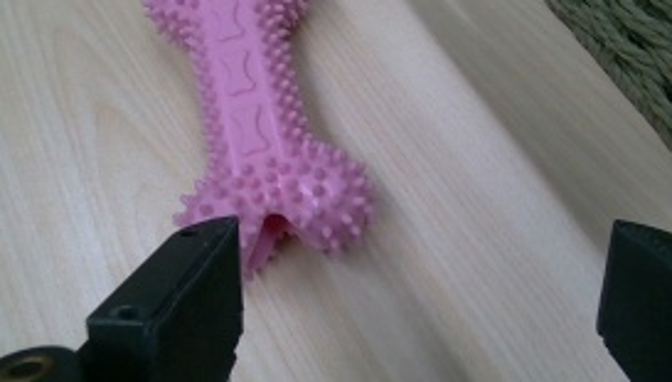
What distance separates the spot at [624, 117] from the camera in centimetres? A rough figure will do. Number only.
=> 18
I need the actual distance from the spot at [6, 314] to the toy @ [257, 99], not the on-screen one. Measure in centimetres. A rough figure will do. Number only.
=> 11
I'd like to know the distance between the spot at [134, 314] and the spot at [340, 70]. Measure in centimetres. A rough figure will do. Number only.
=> 14
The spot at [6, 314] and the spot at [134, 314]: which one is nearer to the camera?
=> spot at [134, 314]
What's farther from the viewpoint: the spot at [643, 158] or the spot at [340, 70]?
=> spot at [340, 70]
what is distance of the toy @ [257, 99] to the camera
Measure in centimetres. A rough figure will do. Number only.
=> 16
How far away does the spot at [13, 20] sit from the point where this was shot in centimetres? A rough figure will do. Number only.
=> 22
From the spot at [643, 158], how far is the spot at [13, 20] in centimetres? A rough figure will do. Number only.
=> 24
